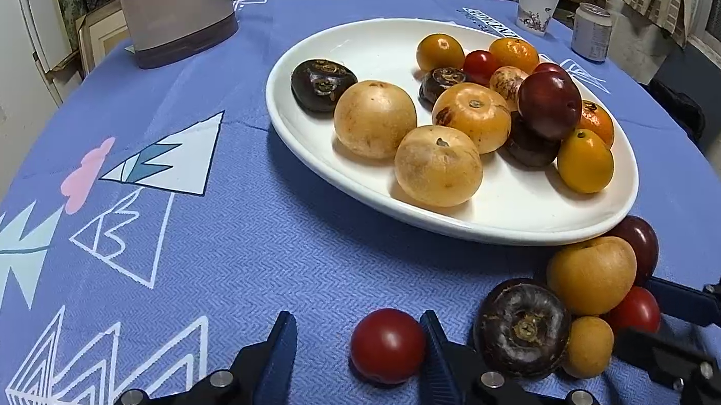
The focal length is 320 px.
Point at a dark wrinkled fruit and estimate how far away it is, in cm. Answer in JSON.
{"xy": [523, 324], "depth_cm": 10.5}
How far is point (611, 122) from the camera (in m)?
0.15
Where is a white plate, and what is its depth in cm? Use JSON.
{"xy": [517, 206], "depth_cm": 15.5}
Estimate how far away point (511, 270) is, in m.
0.14
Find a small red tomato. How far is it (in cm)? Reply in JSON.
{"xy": [386, 342], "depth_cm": 10.1}
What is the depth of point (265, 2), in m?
0.41
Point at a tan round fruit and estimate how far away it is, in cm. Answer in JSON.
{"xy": [375, 113], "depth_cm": 14.5}
